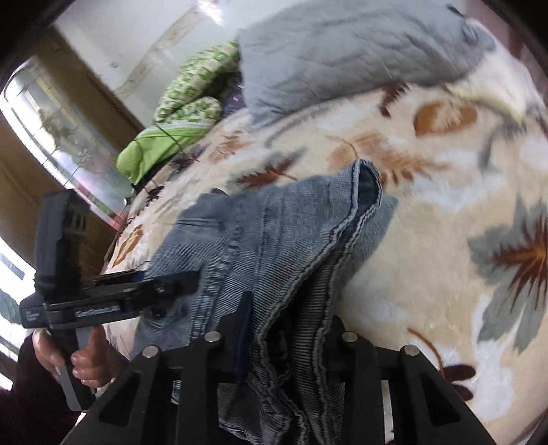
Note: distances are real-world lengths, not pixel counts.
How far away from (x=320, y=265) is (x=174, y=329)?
13.1 centimetres

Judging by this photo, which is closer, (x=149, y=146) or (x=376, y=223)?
(x=376, y=223)

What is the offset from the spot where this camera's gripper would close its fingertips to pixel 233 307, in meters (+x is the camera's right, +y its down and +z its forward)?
(-0.032, 0.009, 0.009)

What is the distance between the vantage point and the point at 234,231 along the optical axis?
0.596 ft

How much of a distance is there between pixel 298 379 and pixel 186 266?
5.50 inches

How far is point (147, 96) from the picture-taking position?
33.38 inches

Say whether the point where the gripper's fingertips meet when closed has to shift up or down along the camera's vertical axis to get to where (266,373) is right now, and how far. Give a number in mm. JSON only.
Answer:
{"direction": "down", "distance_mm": 29}

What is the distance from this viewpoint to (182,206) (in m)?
0.393

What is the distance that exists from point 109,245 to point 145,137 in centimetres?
64.0

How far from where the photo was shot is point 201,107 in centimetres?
54.7

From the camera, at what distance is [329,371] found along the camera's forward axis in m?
0.065

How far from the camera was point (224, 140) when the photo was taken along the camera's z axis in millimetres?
518

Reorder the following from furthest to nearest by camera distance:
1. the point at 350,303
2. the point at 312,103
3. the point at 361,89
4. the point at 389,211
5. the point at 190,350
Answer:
the point at 312,103 → the point at 361,89 → the point at 389,211 → the point at 350,303 → the point at 190,350

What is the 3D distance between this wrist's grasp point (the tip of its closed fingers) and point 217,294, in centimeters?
4.9

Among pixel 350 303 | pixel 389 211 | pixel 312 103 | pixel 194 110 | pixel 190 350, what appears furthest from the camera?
pixel 194 110

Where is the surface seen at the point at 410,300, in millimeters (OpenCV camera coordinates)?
(98, 44, 129)

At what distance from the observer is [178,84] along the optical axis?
0.489m

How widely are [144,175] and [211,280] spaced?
668 millimetres

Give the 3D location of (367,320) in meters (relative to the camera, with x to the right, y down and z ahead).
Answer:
(0.066, 0.059, 0.137)

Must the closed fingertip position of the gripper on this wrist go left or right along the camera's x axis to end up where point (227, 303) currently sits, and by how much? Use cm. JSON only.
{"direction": "left", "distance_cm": 3.7}

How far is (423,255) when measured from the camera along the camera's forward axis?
14.1 centimetres

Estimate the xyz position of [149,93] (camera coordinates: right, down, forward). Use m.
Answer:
(-0.757, -0.872, 0.828)

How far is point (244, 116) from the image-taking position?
548mm

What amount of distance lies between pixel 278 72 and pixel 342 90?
0.149m

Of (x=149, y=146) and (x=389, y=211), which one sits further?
(x=149, y=146)

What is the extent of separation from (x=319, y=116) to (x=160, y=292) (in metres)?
0.401

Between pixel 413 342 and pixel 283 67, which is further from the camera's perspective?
pixel 283 67
